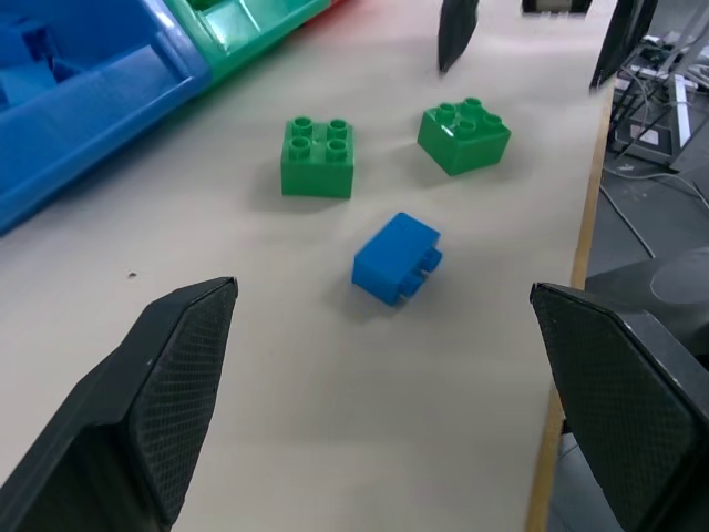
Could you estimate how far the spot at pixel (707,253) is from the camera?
About 34.2 cm.
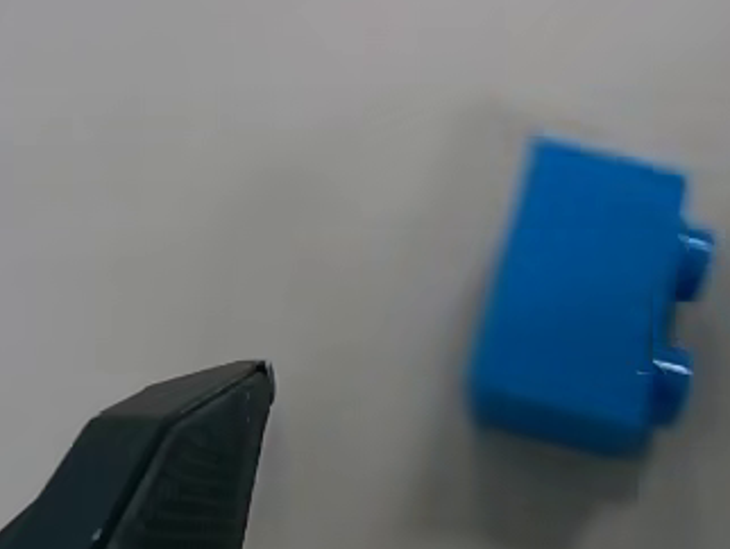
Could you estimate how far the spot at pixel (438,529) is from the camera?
About 10.9 cm.
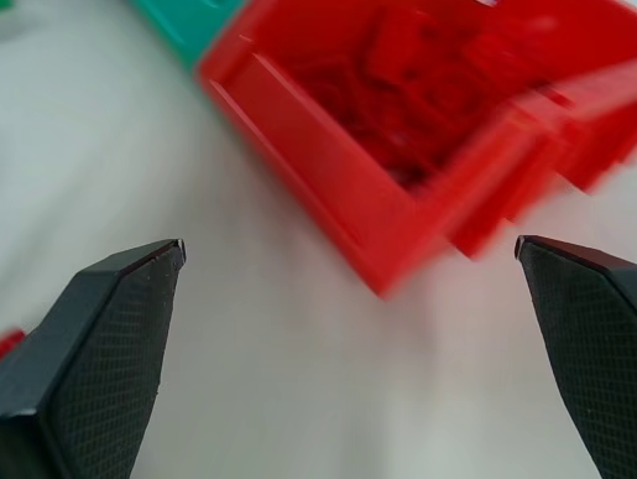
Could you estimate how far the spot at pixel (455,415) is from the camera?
About 15.7 cm.
